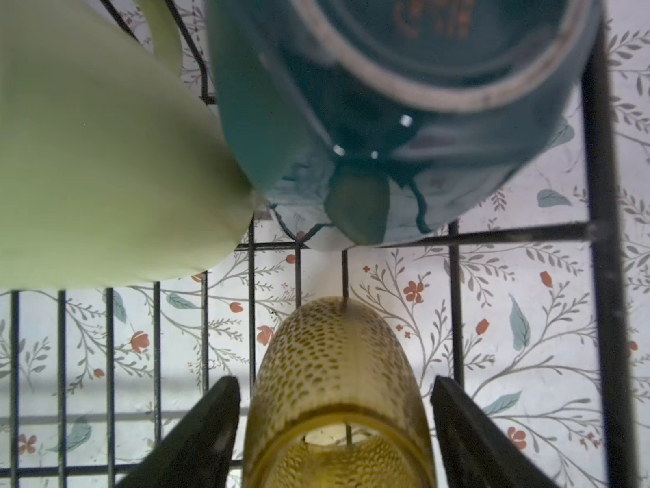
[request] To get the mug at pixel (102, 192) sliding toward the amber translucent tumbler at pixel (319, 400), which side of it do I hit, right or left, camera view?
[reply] left
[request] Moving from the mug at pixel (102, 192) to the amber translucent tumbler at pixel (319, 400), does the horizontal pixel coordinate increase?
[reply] yes
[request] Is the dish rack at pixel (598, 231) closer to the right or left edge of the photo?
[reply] right
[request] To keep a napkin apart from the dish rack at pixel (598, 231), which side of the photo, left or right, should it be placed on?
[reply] left
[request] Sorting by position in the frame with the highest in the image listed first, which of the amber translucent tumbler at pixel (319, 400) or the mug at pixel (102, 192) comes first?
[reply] the mug
